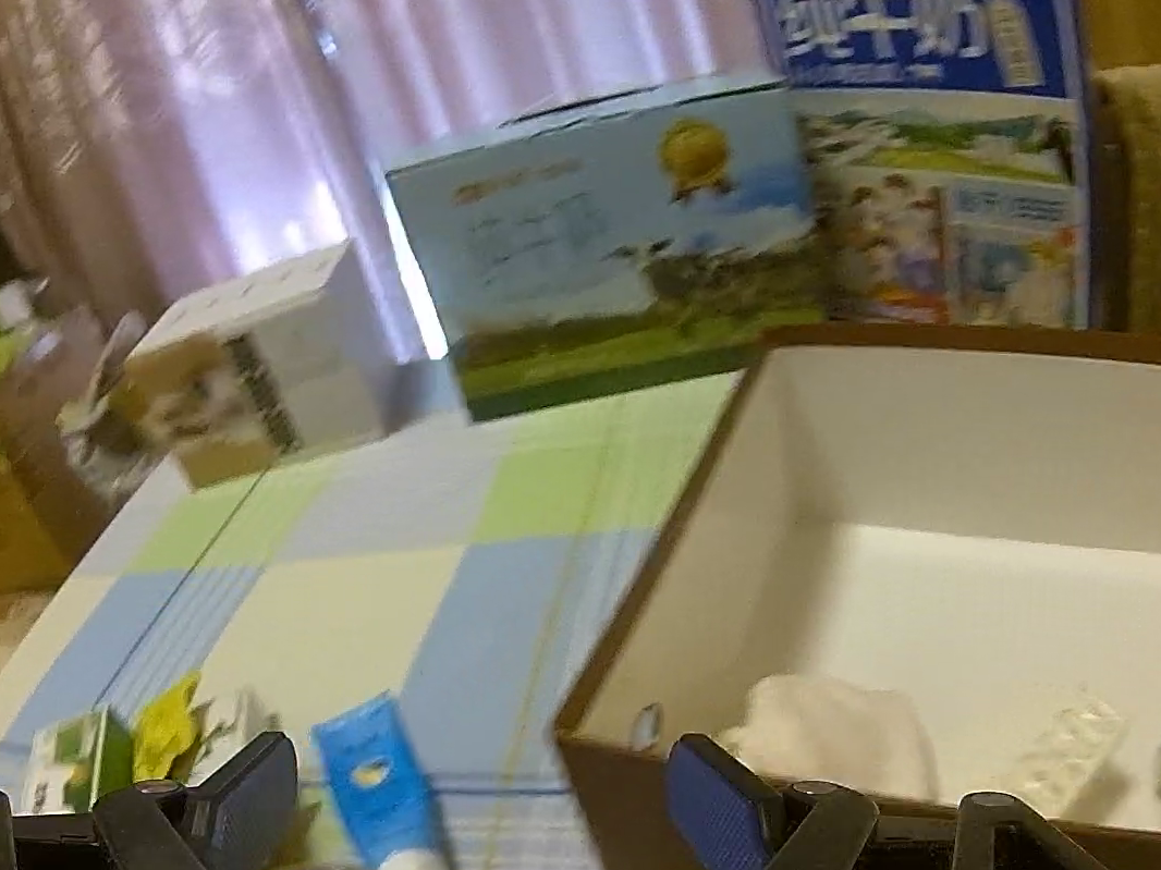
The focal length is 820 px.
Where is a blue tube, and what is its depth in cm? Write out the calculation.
Location: (385, 799)
Edges: (351, 836), (436, 800)
Apparent size = sqrt((436 - 351)^2 + (836 - 800)^2) = 92 px
True size: about 4.0 cm
Depth = focal length * true size / apparent size = 820 * 4.0 / 92 = 35.7 cm
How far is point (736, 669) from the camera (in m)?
0.344
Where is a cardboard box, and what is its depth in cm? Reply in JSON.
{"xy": [608, 244], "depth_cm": 51.8}
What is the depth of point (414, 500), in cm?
55.7
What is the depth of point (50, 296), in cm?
136.9
